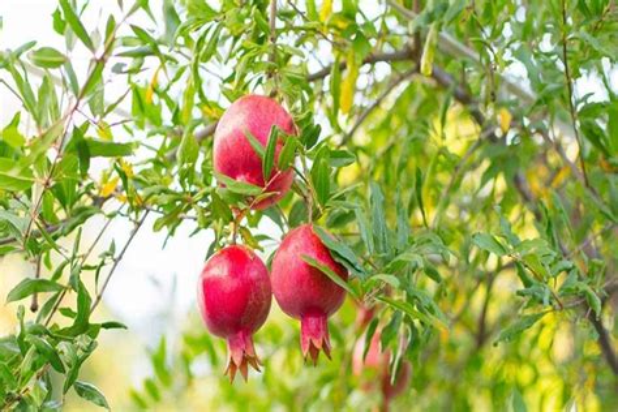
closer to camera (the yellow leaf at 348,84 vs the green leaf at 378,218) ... the green leaf
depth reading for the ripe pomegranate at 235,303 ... 5 ft
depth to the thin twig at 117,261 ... 5 ft
